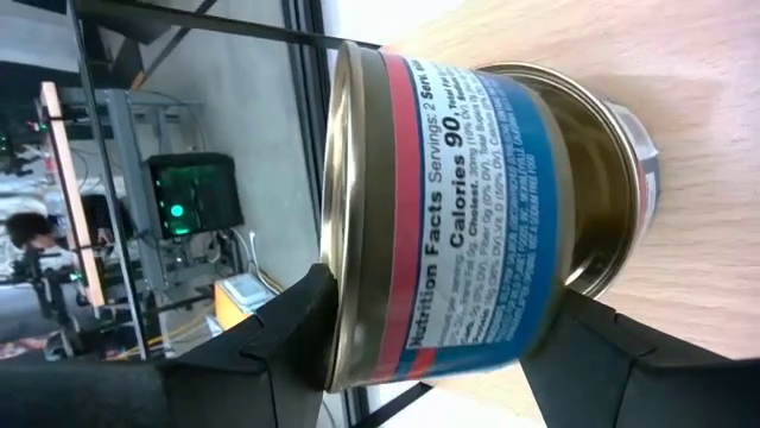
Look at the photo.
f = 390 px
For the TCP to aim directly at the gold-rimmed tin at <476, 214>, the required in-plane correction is 0.007 m to the right and 0.032 m up.
